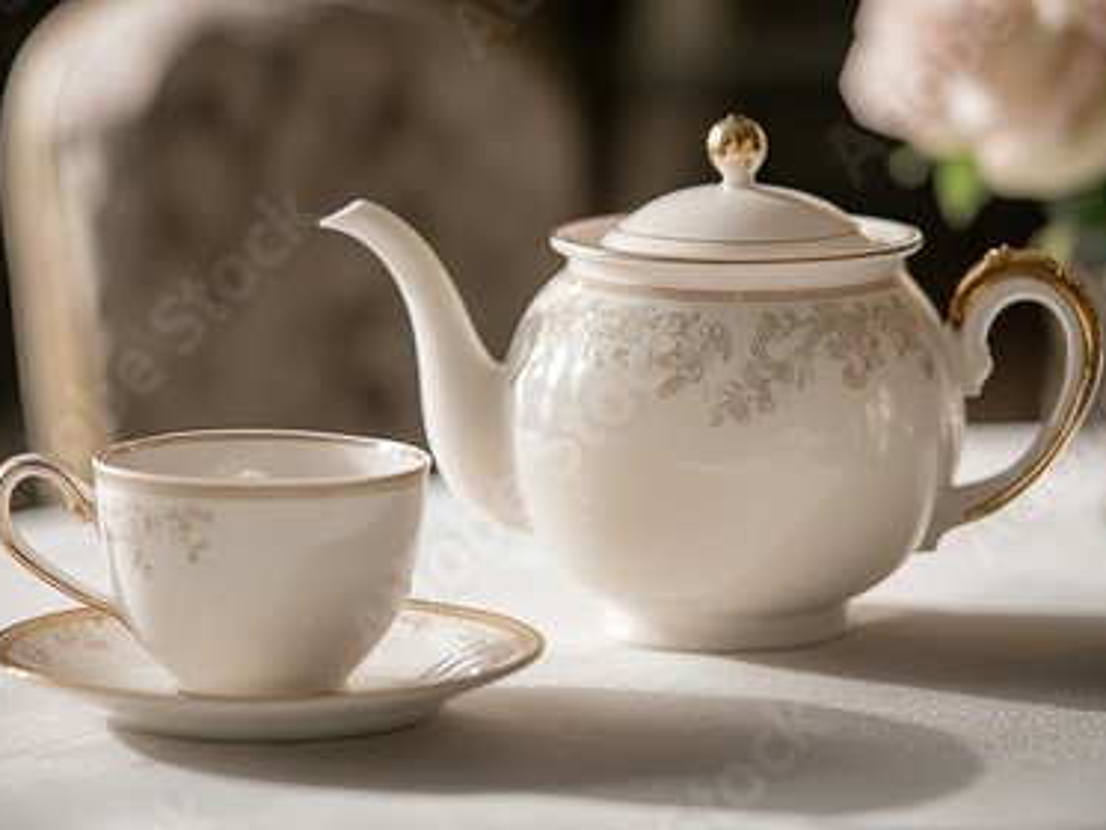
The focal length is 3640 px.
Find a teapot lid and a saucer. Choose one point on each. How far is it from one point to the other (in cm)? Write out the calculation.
Teapot lid: pixel (736, 214), depth ≈ 106.1 cm
Saucer: pixel (345, 712), depth ≈ 96.5 cm
Difference in the image plane ≈ 17.5 cm
Depth difference = 106.1 − 96.5 = 9.6 cm
Total distance = √(difference in the image plane² + depth difference²) = √(17.5² + 9.6²) = 20.0 cm
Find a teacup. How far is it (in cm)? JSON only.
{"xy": [241, 549], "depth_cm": 96.1}
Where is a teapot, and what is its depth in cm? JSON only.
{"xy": [730, 401], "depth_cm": 103.4}
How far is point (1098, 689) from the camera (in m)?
1.045
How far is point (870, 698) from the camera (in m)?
1.030
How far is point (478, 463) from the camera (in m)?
1.083
